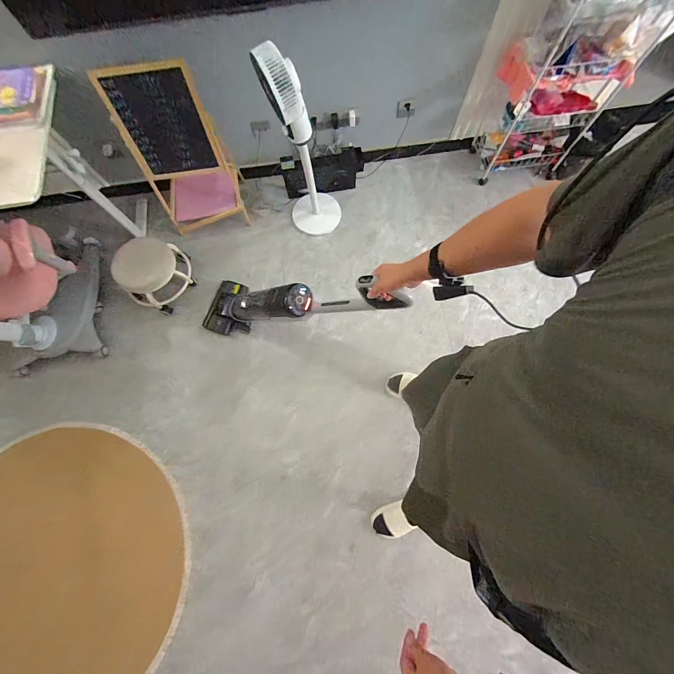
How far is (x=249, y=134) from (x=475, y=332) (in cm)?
162.2

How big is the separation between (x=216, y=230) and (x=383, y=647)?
7.393ft

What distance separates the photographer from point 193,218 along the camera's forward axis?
1.85 meters

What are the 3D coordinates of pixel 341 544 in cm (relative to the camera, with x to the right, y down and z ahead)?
(2.3, 94.5, 139.9)

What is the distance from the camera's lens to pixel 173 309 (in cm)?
173.7

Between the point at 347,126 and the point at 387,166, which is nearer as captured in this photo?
the point at 347,126

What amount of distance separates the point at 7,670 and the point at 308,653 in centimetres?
125.4

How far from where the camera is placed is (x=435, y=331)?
5.276ft

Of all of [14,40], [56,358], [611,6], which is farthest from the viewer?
[56,358]

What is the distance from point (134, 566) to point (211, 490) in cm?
92.1

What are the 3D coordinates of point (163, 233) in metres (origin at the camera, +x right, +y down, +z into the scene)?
(-1.054, -0.626, 1.870)

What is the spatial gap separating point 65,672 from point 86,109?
2.61 m

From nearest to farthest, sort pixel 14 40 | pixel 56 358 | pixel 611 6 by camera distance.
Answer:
1. pixel 611 6
2. pixel 14 40
3. pixel 56 358

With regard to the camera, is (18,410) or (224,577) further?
(18,410)

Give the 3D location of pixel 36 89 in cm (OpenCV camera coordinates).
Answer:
(-125.3, -103.4, 128.4)

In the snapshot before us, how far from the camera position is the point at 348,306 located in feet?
3.21

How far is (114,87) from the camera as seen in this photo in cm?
129.4

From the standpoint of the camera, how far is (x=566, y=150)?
5.602ft

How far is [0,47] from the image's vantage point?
1247mm

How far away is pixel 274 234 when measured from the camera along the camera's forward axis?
6.078ft

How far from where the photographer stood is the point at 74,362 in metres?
1.68

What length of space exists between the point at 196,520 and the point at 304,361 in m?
0.89

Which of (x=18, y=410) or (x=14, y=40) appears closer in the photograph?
(x=14, y=40)
